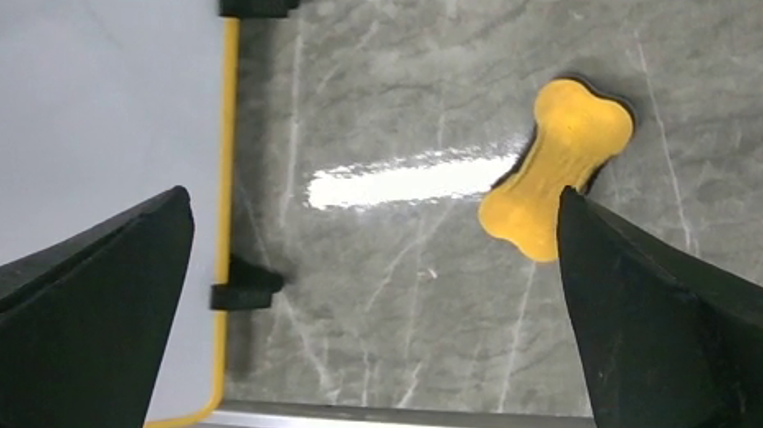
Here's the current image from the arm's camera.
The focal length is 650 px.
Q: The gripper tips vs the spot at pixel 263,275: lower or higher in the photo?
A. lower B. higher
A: B
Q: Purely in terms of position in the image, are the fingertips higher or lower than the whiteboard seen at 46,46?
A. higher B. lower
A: B
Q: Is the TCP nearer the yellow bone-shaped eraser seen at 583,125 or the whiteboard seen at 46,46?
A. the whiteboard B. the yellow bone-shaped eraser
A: B
